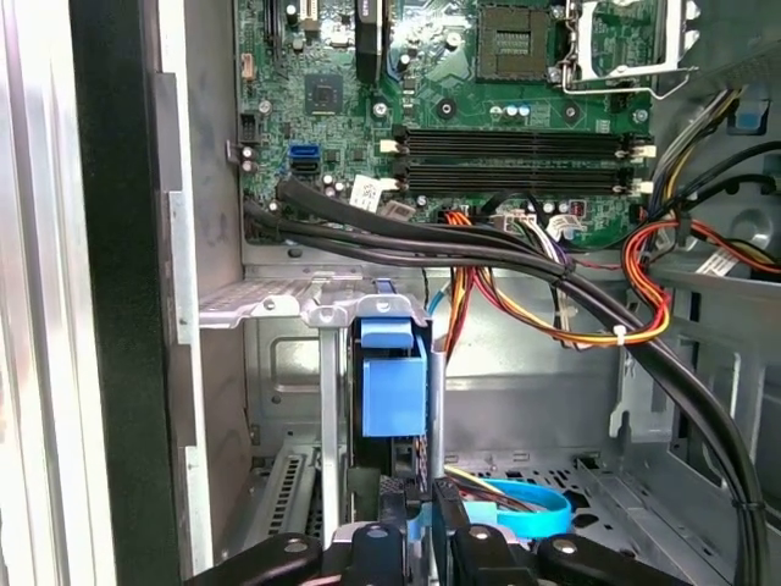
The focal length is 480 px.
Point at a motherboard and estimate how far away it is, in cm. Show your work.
Location: (416, 109)
Edges: (239, 123), (648, 123)
Apparent size = 648 - 239 = 409 px
Real size ≈ 24.3 cm
Depth = focal length * real size / apparent size = 480 * 24.3 / 409 = 28.5 cm
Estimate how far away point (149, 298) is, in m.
0.134
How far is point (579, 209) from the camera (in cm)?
28.9
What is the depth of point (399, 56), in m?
0.276
